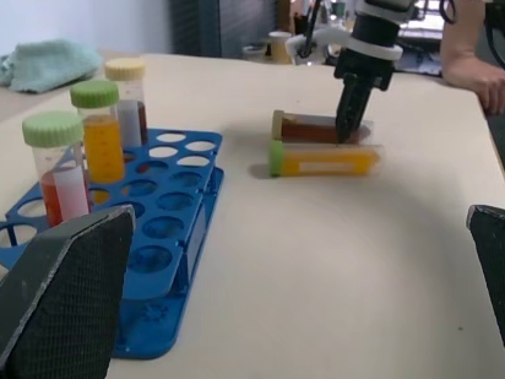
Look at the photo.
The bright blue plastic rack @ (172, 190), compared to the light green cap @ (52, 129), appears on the right side in the image.
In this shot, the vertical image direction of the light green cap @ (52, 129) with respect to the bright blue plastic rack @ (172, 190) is up.
